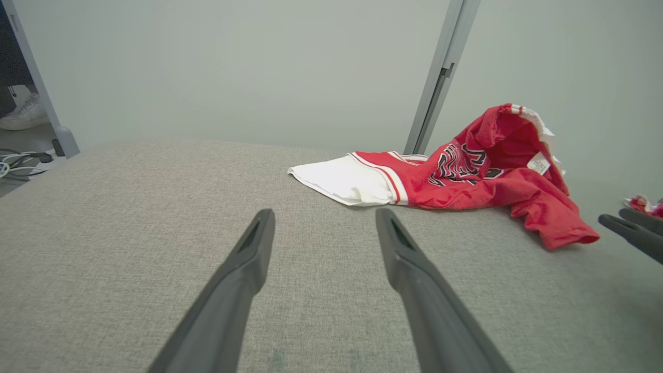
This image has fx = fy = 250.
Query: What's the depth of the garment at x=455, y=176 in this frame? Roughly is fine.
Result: 35 cm
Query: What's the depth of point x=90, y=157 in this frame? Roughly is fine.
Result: 34 cm
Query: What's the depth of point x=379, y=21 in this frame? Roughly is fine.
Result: 56 cm
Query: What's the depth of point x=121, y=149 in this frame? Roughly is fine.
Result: 37 cm
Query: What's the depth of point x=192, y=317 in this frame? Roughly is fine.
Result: 6 cm
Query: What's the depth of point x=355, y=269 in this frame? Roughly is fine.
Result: 21 cm
